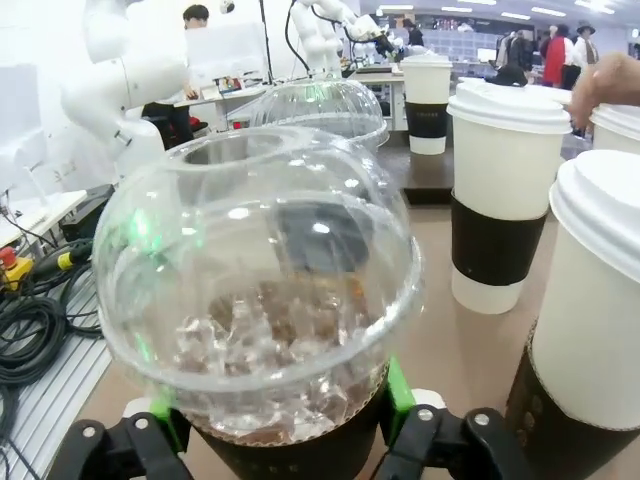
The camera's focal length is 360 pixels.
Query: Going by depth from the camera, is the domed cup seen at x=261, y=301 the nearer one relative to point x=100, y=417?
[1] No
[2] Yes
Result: [2] Yes
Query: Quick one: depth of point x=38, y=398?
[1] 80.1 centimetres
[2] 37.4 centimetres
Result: [2] 37.4 centimetres
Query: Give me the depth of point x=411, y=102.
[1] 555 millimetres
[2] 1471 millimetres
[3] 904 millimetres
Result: [1] 555 millimetres
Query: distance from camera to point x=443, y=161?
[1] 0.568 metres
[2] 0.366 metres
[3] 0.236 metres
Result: [1] 0.568 metres
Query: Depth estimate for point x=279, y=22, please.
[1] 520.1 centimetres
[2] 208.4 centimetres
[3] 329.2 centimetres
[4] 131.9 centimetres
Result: [2] 208.4 centimetres
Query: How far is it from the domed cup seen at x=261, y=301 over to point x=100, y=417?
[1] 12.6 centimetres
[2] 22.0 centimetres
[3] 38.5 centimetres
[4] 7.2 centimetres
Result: [2] 22.0 centimetres
